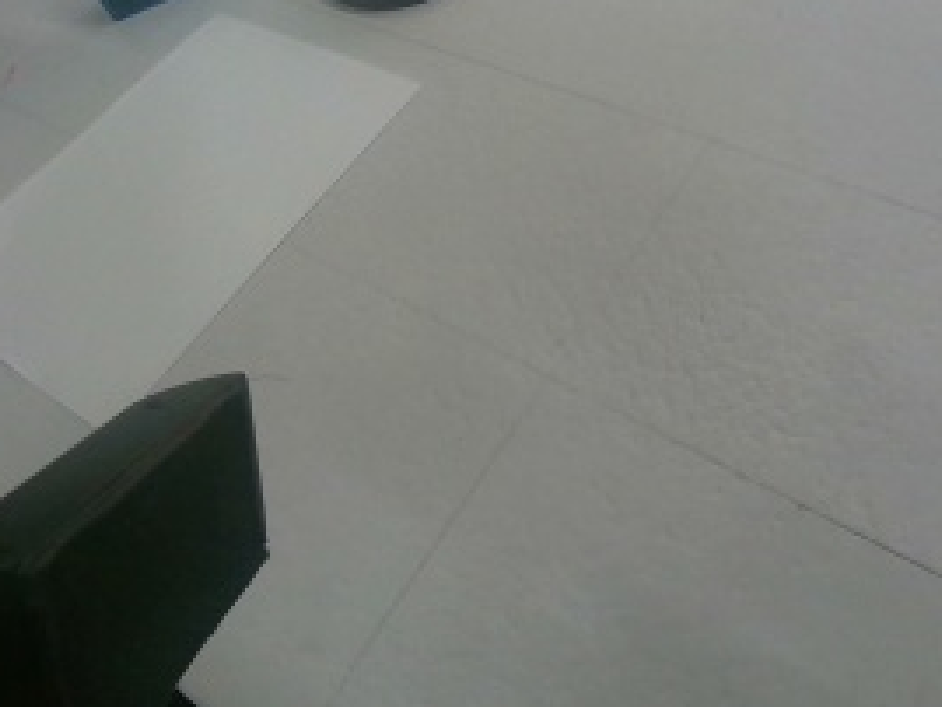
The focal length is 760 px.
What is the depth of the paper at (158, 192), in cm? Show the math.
True size ≈ 14.8 cm
Edges: (6, 363), (296, 39)
Size in pixels = √((296 − 6)² + (363 − 39)²) = 435 px
Distance from the camera = focal length × true size / size in pixels = 760 × 14.8 / 435 = 25.9 cm
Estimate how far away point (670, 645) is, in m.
0.163
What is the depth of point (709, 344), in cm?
19.7
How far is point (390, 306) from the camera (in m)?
0.217
